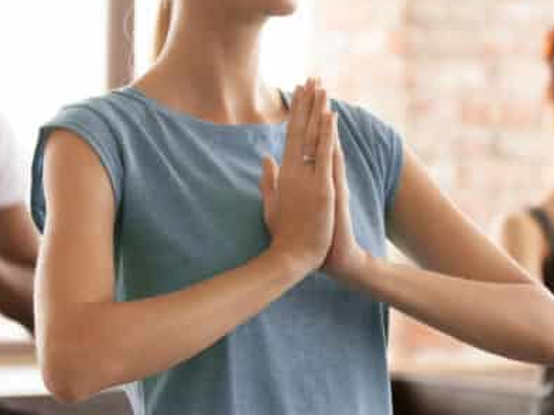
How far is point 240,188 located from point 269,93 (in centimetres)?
16

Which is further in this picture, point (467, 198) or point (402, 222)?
point (467, 198)

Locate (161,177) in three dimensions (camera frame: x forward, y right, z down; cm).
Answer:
(162, -10, -3)

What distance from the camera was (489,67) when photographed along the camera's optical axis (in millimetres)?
5967

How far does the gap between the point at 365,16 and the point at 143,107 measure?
4.31 m

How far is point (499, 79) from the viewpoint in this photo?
19.6 feet

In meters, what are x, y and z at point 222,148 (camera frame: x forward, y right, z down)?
(1.65, -0.05, -0.05)

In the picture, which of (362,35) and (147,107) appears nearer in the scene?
(147,107)

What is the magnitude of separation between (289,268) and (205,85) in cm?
23

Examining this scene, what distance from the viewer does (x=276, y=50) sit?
6.24 meters

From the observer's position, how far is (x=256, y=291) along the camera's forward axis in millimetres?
1538

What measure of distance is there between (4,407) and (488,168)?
2.86 metres

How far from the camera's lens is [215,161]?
164 cm

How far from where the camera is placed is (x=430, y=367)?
570 centimetres

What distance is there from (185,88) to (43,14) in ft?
14.5

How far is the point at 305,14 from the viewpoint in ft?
20.3

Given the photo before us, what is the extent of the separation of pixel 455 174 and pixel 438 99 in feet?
0.77

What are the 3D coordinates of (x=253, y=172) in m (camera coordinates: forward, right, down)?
(1.65, -0.02, -0.03)

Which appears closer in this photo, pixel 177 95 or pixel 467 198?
pixel 177 95

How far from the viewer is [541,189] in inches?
237

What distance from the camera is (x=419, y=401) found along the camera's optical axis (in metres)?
5.47
